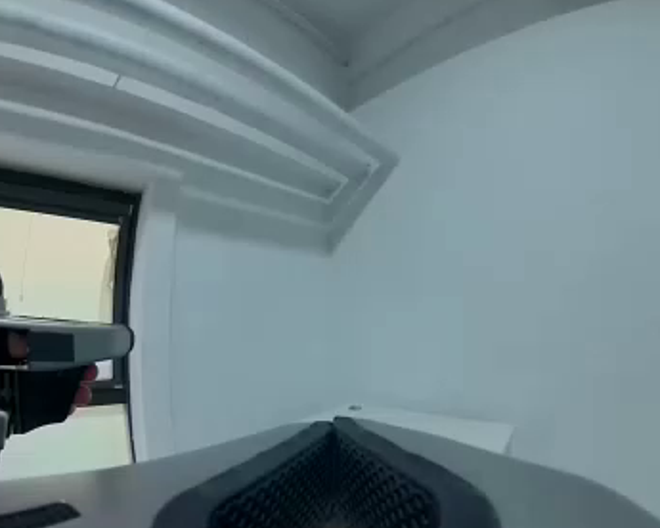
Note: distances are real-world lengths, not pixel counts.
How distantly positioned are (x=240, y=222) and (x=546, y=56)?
5.380ft

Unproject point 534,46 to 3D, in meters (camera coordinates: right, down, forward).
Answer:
(0.947, -1.034, 1.004)

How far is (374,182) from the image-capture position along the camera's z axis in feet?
5.216

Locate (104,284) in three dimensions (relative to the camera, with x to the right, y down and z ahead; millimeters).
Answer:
(-977, 80, 1079)

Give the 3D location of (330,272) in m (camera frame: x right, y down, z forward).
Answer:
(0.000, 0.051, 1.734)

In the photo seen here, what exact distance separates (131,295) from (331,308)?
1042 mm

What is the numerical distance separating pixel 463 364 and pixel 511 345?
21.7 cm

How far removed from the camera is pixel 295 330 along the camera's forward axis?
4.847 feet

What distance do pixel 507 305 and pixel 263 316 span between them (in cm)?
107.6

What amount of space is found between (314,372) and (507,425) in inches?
38.36

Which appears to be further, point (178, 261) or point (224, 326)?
point (224, 326)

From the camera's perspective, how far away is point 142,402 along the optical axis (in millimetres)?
877

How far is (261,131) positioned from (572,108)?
132.8 centimetres

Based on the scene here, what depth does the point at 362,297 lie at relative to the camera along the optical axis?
1537 millimetres

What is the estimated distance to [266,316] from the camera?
137.2 cm

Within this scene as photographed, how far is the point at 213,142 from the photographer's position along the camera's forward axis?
1.280 meters

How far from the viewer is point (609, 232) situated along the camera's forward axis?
0.784 metres

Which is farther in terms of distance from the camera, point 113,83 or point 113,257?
point 113,257

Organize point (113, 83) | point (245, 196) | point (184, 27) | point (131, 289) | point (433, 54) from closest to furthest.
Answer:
point (184, 27) < point (113, 83) < point (131, 289) < point (245, 196) < point (433, 54)

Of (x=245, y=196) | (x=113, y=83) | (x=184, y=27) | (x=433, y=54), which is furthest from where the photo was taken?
(x=433, y=54)

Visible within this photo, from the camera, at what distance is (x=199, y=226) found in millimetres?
1206

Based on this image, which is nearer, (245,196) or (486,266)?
(486,266)

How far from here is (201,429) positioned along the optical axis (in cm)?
103.4
